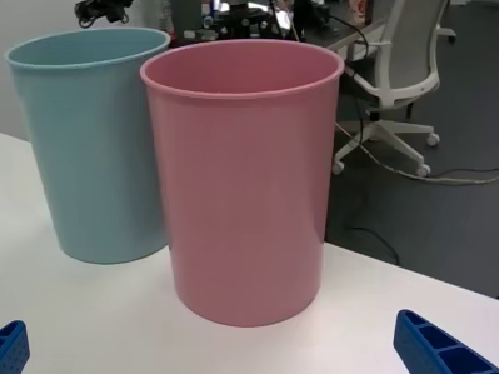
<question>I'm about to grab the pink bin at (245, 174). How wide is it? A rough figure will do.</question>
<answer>14 centimetres</answer>
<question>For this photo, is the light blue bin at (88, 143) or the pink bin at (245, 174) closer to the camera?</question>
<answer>The pink bin</answer>
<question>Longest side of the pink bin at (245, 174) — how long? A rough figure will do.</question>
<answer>26 centimetres</answer>
